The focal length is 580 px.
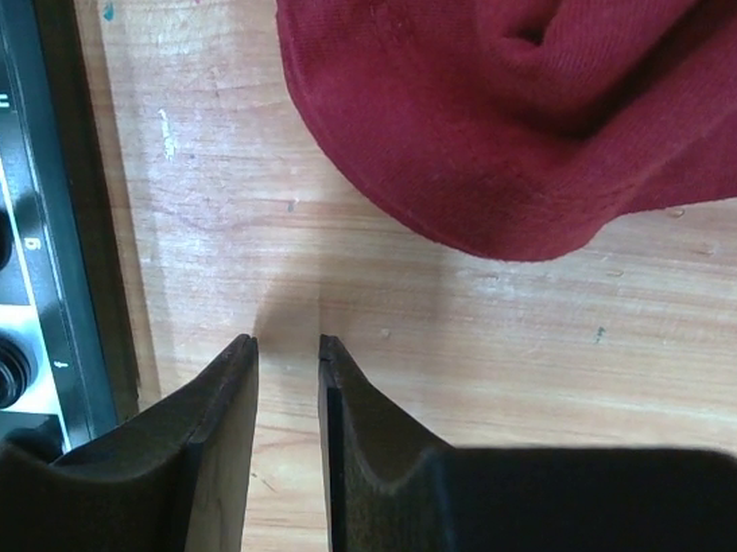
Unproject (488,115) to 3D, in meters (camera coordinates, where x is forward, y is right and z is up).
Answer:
(0.098, 0.019, 0.027)

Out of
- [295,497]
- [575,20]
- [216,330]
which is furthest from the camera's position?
[295,497]

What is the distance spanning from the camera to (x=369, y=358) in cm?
15.2

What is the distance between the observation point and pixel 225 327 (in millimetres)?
150

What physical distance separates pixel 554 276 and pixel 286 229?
0.064 meters

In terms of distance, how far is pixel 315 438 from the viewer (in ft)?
0.535

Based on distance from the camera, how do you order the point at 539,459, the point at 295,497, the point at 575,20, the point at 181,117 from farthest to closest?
1. the point at 295,497
2. the point at 181,117
3. the point at 575,20
4. the point at 539,459

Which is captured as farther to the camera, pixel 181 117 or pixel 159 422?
pixel 181 117

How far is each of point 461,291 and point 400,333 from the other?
0.019 metres

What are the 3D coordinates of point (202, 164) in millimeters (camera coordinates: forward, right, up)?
(133, -39, 26)

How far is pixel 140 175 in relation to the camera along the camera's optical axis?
0.135 metres

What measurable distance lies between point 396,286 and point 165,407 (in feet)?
0.222

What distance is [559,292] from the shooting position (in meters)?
0.142

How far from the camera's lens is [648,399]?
152 mm

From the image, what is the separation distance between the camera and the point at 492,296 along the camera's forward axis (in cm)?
14.3

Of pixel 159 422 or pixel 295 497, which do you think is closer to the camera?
pixel 159 422

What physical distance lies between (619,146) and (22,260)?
124 millimetres

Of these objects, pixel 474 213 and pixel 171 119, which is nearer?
pixel 474 213

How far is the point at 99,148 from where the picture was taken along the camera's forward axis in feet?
0.434

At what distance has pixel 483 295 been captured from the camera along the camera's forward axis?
143 millimetres

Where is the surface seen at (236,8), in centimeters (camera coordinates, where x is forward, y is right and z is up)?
(11.9, -2.8, 5.7)

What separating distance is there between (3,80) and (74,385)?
7.4 centimetres

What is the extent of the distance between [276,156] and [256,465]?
0.092m
